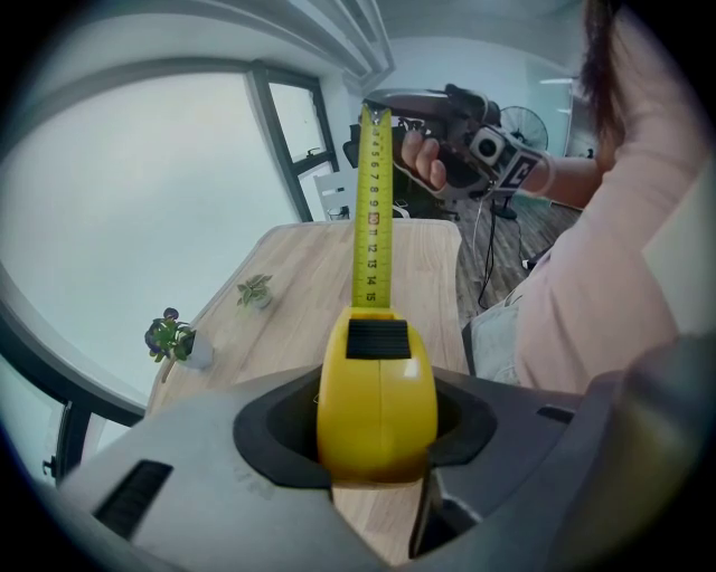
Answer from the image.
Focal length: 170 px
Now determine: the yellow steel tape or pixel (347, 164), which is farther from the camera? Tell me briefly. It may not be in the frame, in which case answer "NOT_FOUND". Depth comparison of the yellow steel tape and pixel (347, 164): the farther is pixel (347, 164).
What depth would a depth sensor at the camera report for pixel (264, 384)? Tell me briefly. From the lens, pixel (264, 384) is about 7.4 cm away.
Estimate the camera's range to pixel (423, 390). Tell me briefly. Relative to the camera, pixel (423, 390) sits at a depth of 7.2 cm.
